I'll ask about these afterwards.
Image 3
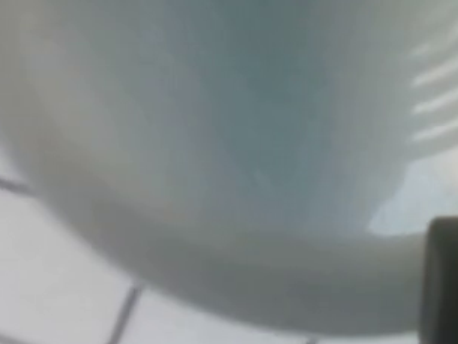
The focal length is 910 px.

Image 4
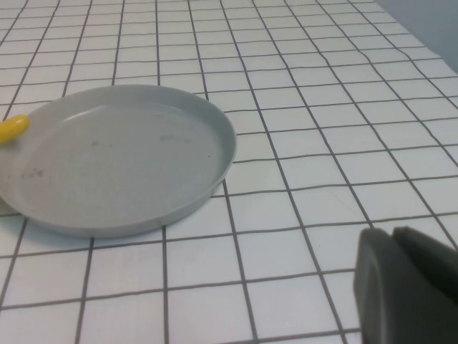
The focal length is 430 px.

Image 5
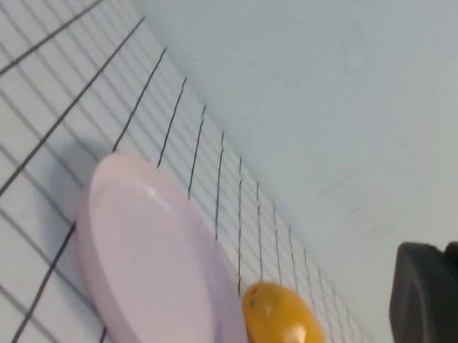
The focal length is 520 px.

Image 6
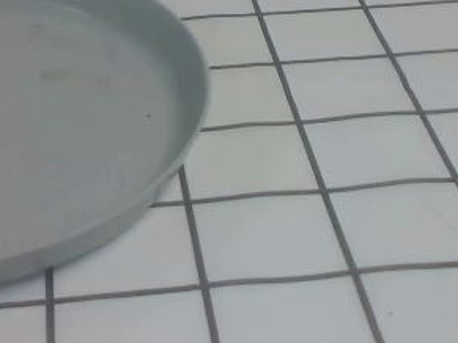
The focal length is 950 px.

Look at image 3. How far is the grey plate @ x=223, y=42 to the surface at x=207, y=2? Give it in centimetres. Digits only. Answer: 1.0
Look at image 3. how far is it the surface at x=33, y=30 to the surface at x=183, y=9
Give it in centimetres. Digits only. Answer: 3.5
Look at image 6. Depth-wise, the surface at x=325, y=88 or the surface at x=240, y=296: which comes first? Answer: surface at x=240, y=296
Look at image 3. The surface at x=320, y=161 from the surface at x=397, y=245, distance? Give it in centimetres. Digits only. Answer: 3.0
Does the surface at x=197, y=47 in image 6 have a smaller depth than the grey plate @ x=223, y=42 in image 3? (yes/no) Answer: No.
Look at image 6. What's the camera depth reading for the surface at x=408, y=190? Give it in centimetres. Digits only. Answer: 34.7
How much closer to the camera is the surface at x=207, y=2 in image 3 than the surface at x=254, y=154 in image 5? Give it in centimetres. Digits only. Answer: 60.4
